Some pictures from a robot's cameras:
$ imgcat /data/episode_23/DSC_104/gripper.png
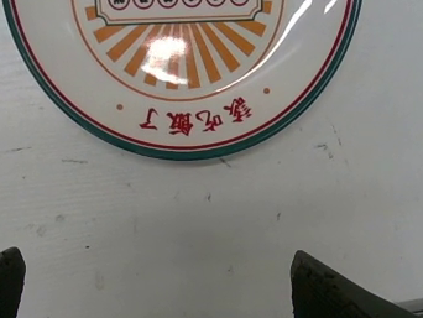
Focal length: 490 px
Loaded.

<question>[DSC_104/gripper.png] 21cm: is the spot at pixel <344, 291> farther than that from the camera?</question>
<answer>No.</answer>
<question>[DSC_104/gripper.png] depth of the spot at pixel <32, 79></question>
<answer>Depth: 29.6cm.</answer>
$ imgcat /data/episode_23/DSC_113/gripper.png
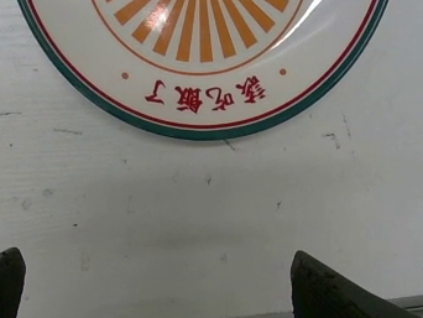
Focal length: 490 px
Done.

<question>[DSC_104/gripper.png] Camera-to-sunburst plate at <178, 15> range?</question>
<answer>Around 29.2cm.</answer>
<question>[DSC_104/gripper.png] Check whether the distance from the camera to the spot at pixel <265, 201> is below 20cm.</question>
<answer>No.</answer>
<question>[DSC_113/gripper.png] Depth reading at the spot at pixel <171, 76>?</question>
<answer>Roughly 27.3cm from the viewpoint.</answer>
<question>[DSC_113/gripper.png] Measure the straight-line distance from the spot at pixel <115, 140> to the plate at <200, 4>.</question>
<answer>Roughly 9.1cm in a straight line.</answer>
